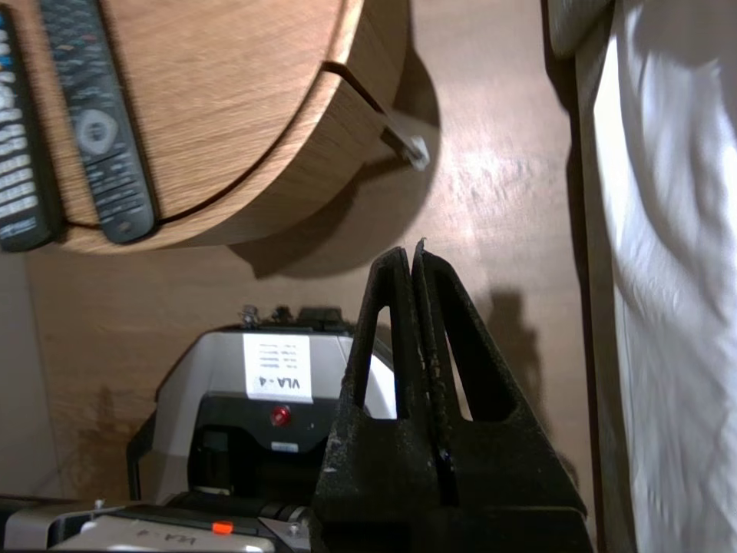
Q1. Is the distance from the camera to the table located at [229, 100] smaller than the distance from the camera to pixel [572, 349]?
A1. yes

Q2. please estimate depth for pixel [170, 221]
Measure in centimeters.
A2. 36.4

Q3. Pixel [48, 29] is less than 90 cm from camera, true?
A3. yes

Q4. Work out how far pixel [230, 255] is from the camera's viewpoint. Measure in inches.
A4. 37.4

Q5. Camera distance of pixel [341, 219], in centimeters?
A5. 89.3

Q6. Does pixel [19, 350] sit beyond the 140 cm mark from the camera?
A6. no

